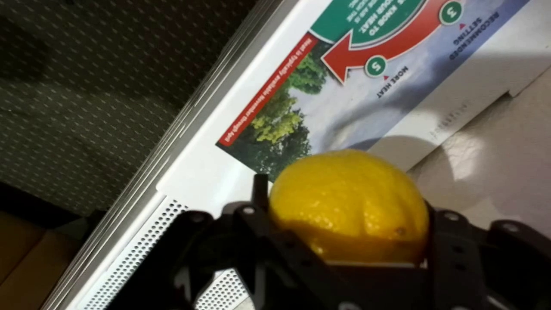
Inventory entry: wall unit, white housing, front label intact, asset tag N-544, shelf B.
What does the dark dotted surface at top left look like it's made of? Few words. Woven fabric or carpet
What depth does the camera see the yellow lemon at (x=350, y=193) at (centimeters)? 12.5cm
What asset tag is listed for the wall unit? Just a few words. Asset tag N-544
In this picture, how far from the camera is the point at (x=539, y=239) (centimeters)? 11.2cm
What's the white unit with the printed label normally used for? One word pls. Heating
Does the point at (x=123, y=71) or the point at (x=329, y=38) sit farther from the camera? The point at (x=123, y=71)
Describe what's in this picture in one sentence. A black gripper is at a round yellow fruit, with a white appliance carrying a colorful printed label behind it and a dark dotted surface at the upper left.
